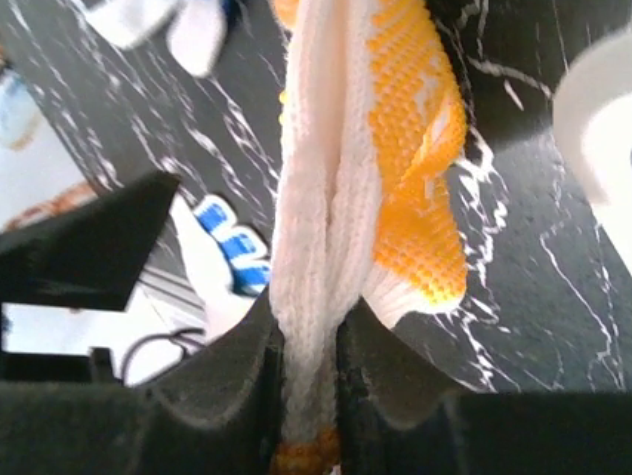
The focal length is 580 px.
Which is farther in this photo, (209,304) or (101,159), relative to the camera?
(101,159)

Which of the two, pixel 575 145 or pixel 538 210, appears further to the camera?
pixel 538 210

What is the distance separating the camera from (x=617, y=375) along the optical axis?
0.270 metres

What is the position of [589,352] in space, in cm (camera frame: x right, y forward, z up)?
(13.0, 27.4, -5.5)

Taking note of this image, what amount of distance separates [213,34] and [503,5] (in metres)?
0.169

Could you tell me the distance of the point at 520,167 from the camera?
23.4 cm

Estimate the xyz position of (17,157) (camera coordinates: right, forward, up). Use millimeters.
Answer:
(-352, 681, 94)

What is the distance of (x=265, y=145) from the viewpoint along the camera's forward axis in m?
0.357

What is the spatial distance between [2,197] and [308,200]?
67.4cm

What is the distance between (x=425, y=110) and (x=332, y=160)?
3.4 centimetres

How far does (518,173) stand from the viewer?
23.7 centimetres

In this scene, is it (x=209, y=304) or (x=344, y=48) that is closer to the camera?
(x=344, y=48)

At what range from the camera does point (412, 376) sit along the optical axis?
0.082 metres

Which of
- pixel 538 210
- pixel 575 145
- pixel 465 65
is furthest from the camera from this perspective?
pixel 538 210

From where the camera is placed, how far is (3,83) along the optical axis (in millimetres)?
660

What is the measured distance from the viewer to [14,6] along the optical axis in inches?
19.60

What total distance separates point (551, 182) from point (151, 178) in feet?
0.524

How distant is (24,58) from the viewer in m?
0.564

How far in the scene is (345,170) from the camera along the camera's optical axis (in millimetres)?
119

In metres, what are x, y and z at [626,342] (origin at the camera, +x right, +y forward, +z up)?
(0.137, 0.254, -0.046)

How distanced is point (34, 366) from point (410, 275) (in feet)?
0.580

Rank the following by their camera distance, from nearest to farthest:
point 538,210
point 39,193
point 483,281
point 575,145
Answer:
point 575,145 → point 538,210 → point 483,281 → point 39,193

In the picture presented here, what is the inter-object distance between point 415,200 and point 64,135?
0.569 meters
